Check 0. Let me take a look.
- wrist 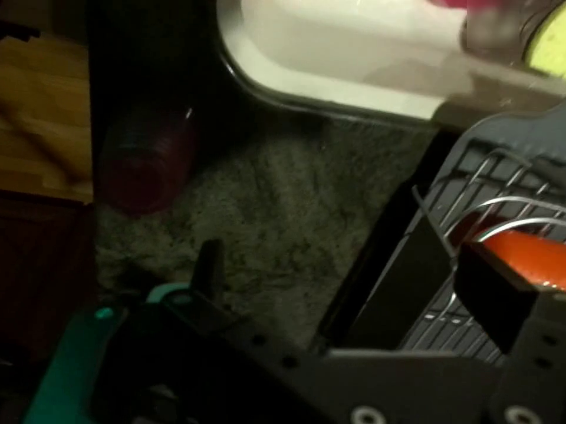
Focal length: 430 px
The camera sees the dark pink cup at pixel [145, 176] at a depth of 11 inches.
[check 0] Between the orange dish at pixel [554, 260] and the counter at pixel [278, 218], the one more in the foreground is the orange dish.
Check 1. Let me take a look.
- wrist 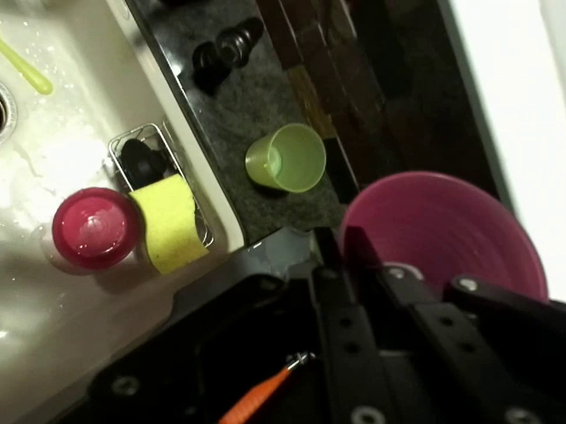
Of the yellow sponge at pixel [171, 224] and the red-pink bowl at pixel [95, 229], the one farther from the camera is the red-pink bowl.
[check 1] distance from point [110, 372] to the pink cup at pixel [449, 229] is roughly 6 inches
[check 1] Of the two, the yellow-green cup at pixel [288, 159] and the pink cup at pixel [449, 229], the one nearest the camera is the pink cup.
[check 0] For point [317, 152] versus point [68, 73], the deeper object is point [68, 73].
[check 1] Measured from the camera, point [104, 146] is 26 inches away.
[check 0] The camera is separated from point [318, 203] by 17 inches.
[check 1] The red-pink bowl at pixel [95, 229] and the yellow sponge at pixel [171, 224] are 7 inches apart.
